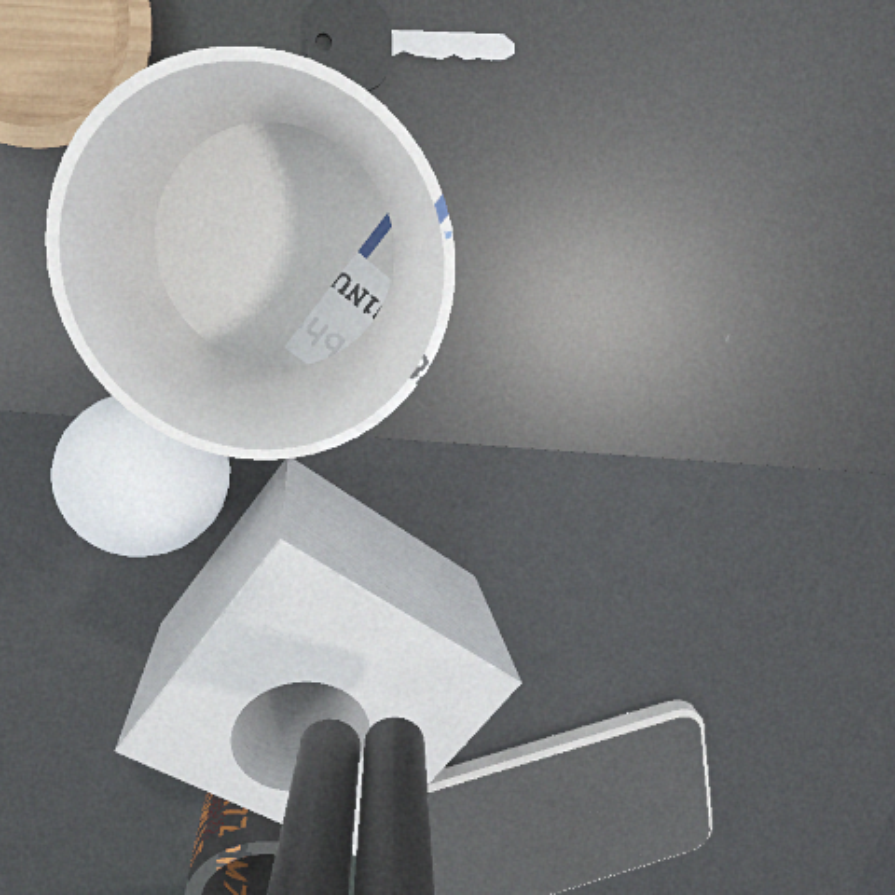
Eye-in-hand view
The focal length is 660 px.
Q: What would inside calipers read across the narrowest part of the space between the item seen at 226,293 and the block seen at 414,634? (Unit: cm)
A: Roughly 2.4 centimetres
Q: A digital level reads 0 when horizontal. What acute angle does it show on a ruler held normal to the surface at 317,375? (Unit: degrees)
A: Roughly 3 degrees
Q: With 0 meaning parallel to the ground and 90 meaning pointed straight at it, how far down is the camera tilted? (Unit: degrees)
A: Roughly 67 degrees
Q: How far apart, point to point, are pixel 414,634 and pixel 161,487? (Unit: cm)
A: Roughly 7.0 centimetres
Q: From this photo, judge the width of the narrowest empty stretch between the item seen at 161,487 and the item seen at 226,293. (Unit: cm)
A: Roughly 1.0 centimetres
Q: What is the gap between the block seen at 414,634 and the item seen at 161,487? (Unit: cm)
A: Roughly 1.0 centimetres
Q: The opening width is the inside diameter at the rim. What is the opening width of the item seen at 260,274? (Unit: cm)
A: Roughly 6.6 centimetres
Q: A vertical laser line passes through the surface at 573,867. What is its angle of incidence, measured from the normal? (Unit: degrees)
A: Roughly 0 degrees
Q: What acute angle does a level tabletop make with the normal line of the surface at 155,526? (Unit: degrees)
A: Roughly 65 degrees
